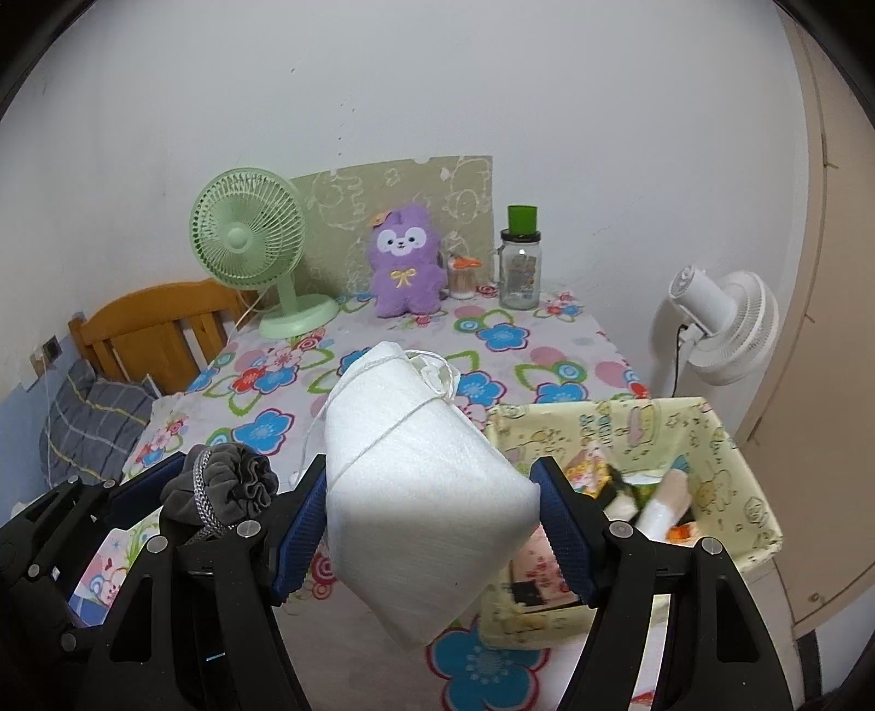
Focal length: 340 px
> If you rotated this photo by 180 degrees, would the white drawstring pouch be the lower of the two, compared with the white fan near (721, 314)?
[a] yes
[b] no
b
> Would the purple plush toy overhang the gripper less than the white drawstring pouch does?
[a] yes
[b] no
b
> If a slot were just wide enough for the white drawstring pouch to pass through, could the purple plush toy pass through it too?
[a] yes
[b] no
b
> Turned a quarter turn clockwise, would the white drawstring pouch sit above the white fan near (721, 314) in the picture?
[a] yes
[b] no
a
> After rotating the frame by 180°, which direction from the white fan near (721, 314), left or right, would you look to find the green desk fan near (247, 233)?
[a] left
[b] right
b
> If a banner gradually covered the image from the bottom up, which of the white fan near (721, 314) or the white drawstring pouch would be hidden first?
[a] the white drawstring pouch
[b] the white fan
a
